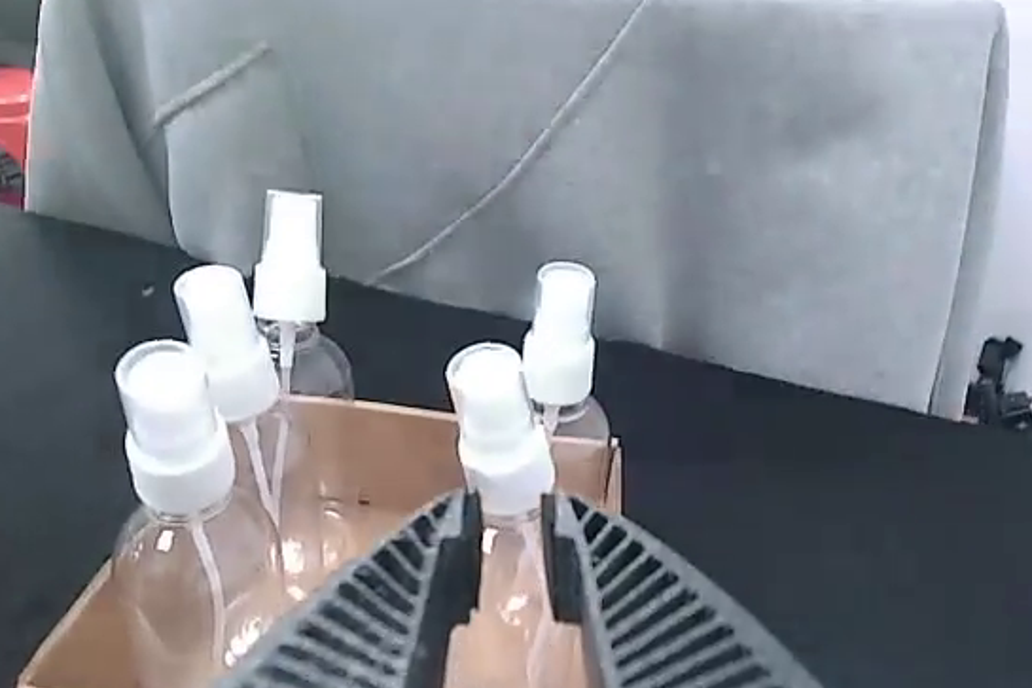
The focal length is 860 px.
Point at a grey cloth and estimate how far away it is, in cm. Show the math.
Location: (733, 199)
Edges: (38, 94), (989, 210)
Apparent size = sqrt((989 - 38)^2 + (210 - 94)^2) = 958 px
Actual size: about 54.5 cm
Depth = focal length * actual size / apparent size = 860 * 54.5 / 958 = 48.9 cm
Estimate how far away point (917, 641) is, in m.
0.327
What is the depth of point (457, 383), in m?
0.200
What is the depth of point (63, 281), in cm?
48.9
